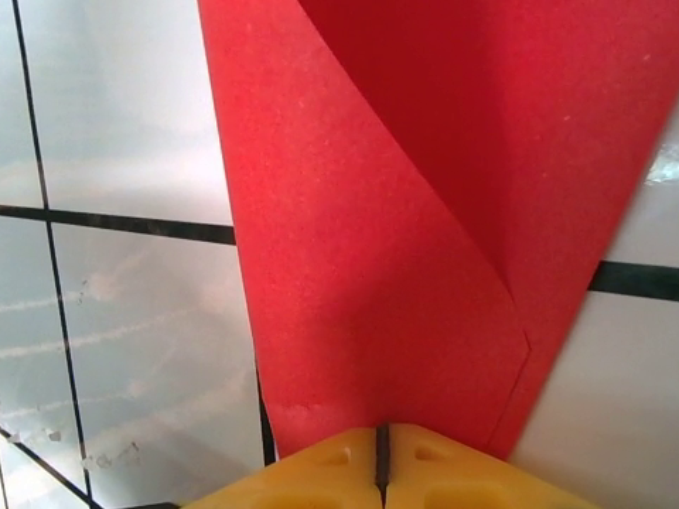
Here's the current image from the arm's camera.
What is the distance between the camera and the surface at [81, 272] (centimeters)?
Looks like 16.9 centimeters.
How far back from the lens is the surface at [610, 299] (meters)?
0.067 meters, roughly.
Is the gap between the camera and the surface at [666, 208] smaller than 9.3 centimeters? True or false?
True.
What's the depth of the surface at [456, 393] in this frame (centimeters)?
Close to 8.1 centimeters.
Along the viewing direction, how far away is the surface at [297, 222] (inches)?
Roughly 3.2 inches.
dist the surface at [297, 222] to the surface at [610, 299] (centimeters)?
About 4.3 centimeters.
